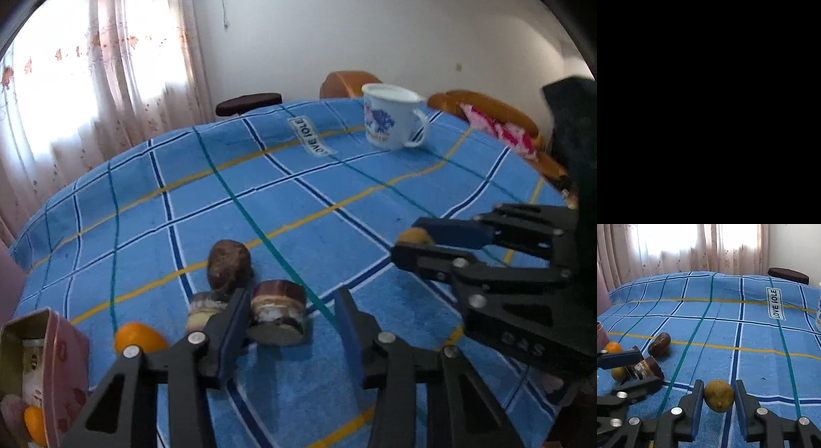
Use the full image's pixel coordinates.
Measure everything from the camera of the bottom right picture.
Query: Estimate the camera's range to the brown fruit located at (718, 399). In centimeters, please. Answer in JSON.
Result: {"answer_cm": 10.3}
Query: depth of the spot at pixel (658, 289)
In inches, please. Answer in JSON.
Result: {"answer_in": 15.8}
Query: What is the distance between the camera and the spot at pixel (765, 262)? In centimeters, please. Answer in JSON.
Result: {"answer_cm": 194.5}
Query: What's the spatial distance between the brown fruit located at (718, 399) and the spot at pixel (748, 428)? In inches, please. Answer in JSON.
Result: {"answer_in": 1.7}
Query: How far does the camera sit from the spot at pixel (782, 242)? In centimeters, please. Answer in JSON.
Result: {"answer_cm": 169.6}
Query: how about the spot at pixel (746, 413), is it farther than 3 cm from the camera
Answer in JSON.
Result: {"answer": true}
